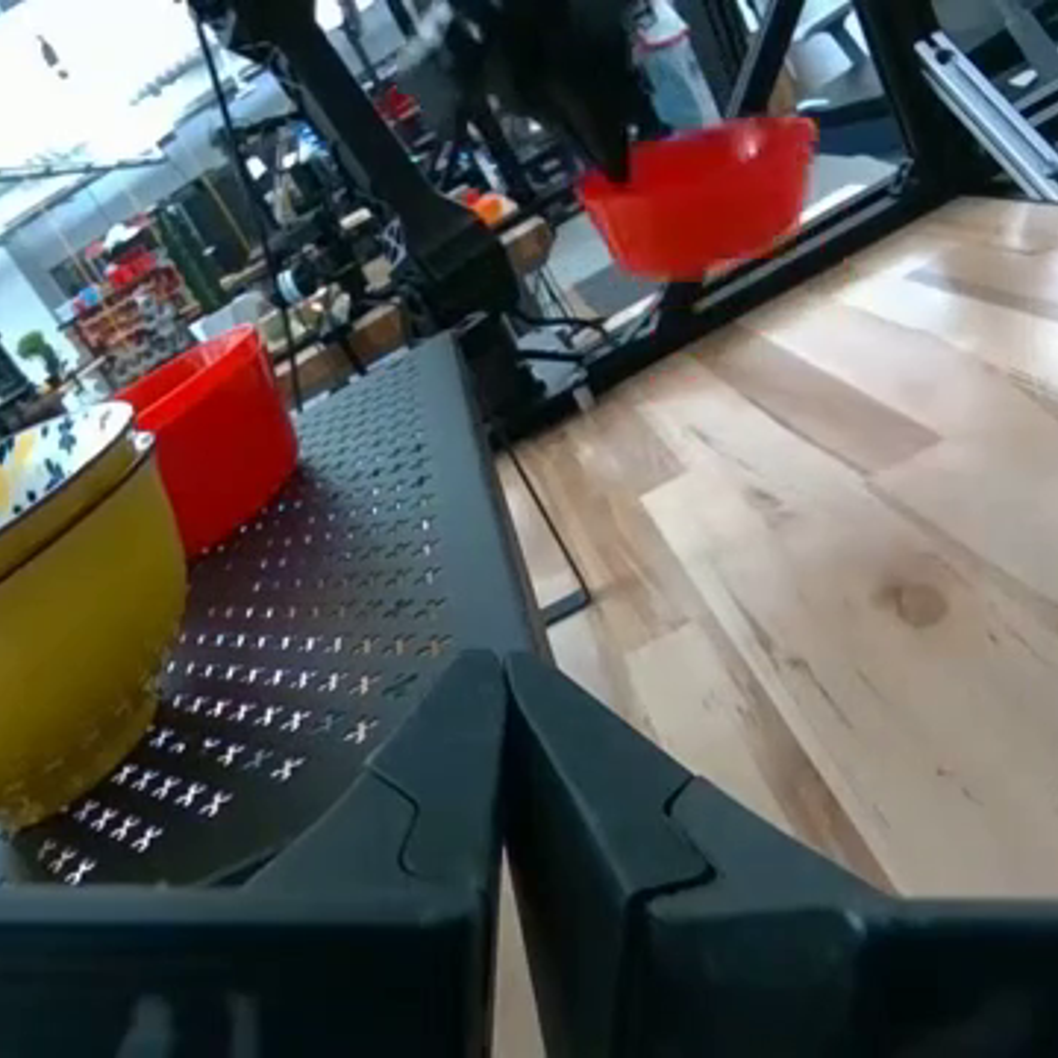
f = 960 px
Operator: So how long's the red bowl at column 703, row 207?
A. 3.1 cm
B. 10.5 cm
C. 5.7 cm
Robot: B. 10.5 cm
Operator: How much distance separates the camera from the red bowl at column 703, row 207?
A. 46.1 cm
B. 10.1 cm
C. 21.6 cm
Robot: A. 46.1 cm
